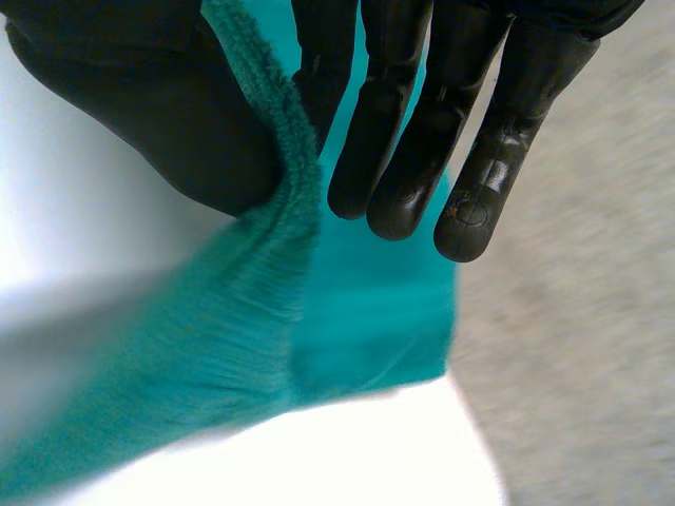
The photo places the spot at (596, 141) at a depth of 50.6 cm.
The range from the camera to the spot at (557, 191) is 53.1 cm.
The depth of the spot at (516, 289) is 56.8 cm.
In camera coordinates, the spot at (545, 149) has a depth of 53.3 cm.
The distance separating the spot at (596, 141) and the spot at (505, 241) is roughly 16.2 cm.
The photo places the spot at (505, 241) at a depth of 56.7 cm.
